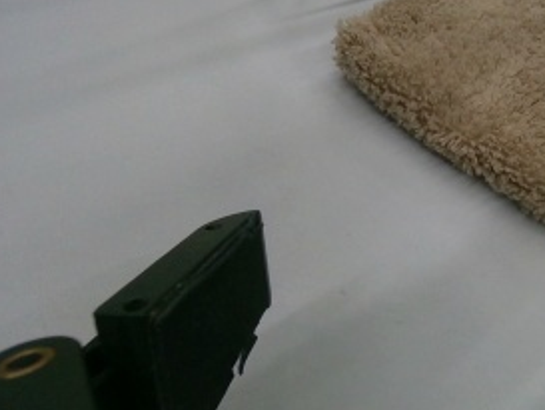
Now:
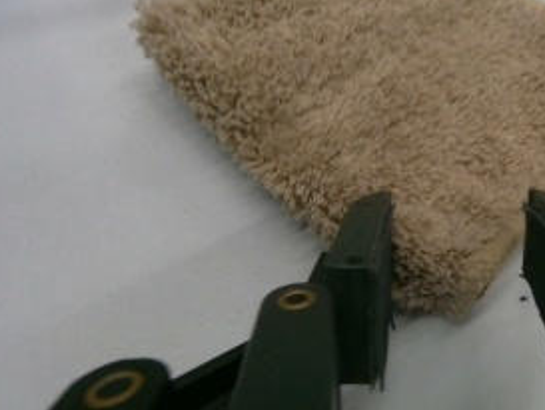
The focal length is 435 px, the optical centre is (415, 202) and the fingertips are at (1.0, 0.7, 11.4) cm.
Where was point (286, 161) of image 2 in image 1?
[464, 130]
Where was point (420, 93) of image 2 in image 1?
out of view
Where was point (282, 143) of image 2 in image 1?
[458, 118]
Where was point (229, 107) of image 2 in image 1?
[416, 95]
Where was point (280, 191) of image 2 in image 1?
[464, 151]
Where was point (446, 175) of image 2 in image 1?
out of view
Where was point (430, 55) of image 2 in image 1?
out of view
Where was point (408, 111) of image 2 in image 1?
[543, 92]
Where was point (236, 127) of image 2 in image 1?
[423, 108]
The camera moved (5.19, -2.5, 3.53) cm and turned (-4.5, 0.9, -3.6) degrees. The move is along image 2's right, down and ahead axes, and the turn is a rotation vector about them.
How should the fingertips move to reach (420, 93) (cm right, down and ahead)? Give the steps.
In image 1: out of view, so can't triangulate
Depth ~ 13.0 cm
Right of the camera = (x - centre x) * depth / focal length = (420 - 415) * 13.0 / 435 = 0.1 cm
Down from the camera = (y - centre y) * depth / focal length = (93 - 202) * 13.0 / 435 = -3.3 cm
Offset = (right, down, depth) - fingertips = (0.1, -3.3, 13.0) - (1.0, 0.7, 11.4) = (-0.9, -4.0, 1.6) cm
Between the fingers? no
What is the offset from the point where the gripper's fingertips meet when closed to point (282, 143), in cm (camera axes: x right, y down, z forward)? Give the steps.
In image 1: (458, 118)
Lens distortion: small
With the camera's turn undone = (458, 118) rotated by (4.5, -0.9, 3.6) degrees = (458, 85)
Parallax in x = 458 - 282 = 176 px
Pixels from centre = 458 - 415 = 43 px
Depth = (focal length * move right - pixels from centre * move ahead) / parallax = (435 * 5.19 - 43 * 3.53) / 176 = (2257.65 - 151.79) / 176 = 2105.86 / 176 = 12.0 cm
Right of the camera = (x - centre x) * depth / focal length = (282 - 415) * 12.0 / 435 = -3.7 cm
Down from the camera = (y - centre y) * depth / focal length = (143 - 202) * 12.0 / 435 = -1.6 cm
Offset = (right, down, depth) - fingertips = (-3.7, -1.6, 12.0) - (1.0, 0.7, 11.4) = (-4.7, -2.3, 0.6) cm
Between the fingers? no
